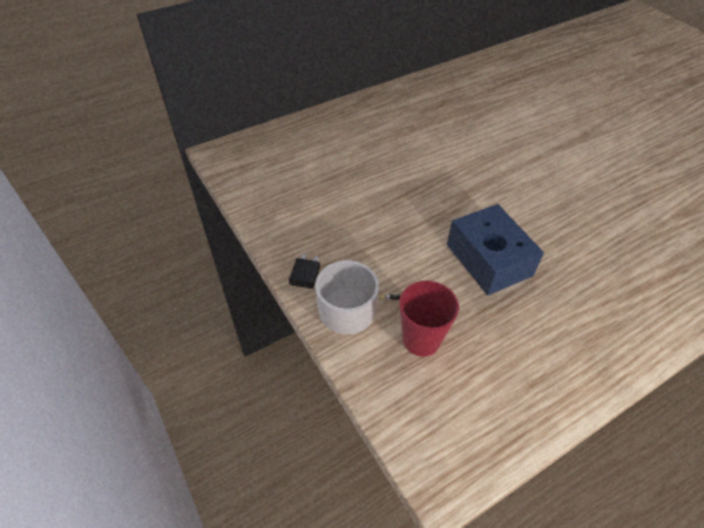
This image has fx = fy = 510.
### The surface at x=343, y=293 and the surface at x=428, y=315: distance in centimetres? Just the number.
15

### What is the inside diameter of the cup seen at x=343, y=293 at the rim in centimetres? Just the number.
9

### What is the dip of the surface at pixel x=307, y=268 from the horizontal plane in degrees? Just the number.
1

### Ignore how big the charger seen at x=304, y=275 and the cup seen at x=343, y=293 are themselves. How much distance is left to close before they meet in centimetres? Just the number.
2

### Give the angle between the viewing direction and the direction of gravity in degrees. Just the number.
39

